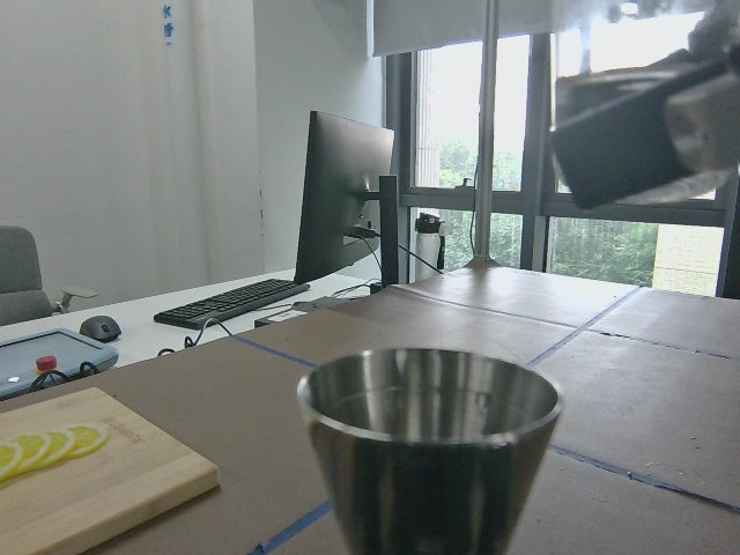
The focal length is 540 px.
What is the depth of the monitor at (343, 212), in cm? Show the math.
Actual size ~ 31.3 cm
Edge pixels: (338, 270), (352, 120)
Size in pixels = sqrt((352 - 338)**2 + (270 - 120)**2) = 151 px
Depth = focal length * actual size / size in pixels = 540 * 31.3 / 151 = 111.9 cm
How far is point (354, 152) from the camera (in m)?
1.126
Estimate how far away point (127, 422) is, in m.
0.513
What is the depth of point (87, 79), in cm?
241.4
